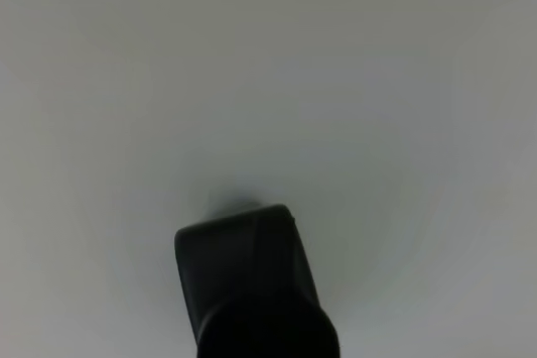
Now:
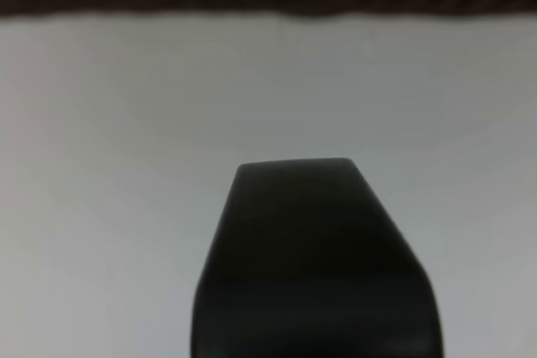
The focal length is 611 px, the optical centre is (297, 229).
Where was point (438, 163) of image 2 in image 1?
[437, 60]
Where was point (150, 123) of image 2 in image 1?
[127, 44]
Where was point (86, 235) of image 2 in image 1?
[67, 174]
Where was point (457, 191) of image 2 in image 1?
[460, 87]
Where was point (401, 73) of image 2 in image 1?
out of view
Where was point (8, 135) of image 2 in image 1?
out of view
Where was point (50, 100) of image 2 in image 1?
[16, 28]
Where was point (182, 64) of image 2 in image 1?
out of view
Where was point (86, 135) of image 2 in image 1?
[58, 63]
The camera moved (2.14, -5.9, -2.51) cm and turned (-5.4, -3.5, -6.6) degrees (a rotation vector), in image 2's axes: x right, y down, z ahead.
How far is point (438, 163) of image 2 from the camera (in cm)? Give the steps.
Same point in image 1: (437, 60)
Lens distortion: small
Corrected for the turn = (437, 60) rotated by (5.4, 3.5, 6.6) degrees = (505, 13)
Disparity in y = 13 - 163 = -150 px
Pixels from centre = 13 - 229 = -216 px
Depth = (focal length × move down - pixels from centre × move ahead) / disparity = (611 × (-5.9) - (-216) × (-2.51)) / (-150) = (-3604.9 - 542.16) / (-150) = -4147.06 / (-150) = 27.6 cm
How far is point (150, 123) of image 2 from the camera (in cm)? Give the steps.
Same point in image 1: (127, 44)
Lens distortion: small
Corrected for the turn = (127, 44) rotated by (5.4, 3.5, 6.6) degrees = (187, -34)
Disparity in y = -34 - 123 = -157 px
Pixels from centre = -34 - 229 = -263 px
Depth = (focal length × move down - pixels from centre × move ahead) / disparity = (611 × (-5.9) - (-263) × (-2.51)) / (-157) = (-3604.9 - 660.13) / (-157) = -4265.03 / (-157) = 27.2 cm
